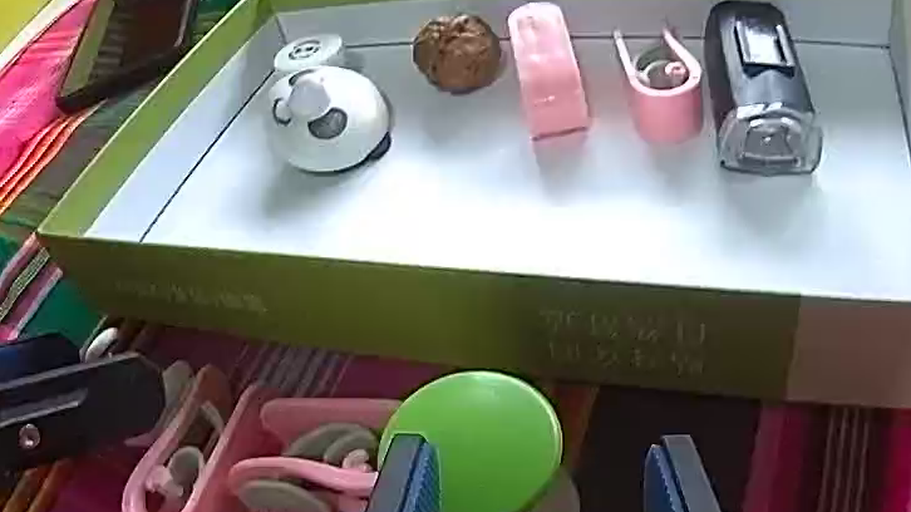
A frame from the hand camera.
Prompt: Suppose someone stood far beyond both objects, looking straight back toward the camera. Which would be nearer to them, the walnut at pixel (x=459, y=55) or the green round lid?
Response: the walnut

Prompt: If detections are sorted by top-left-origin y in ascending order, which comes first, the walnut or the green round lid?
Response: the walnut

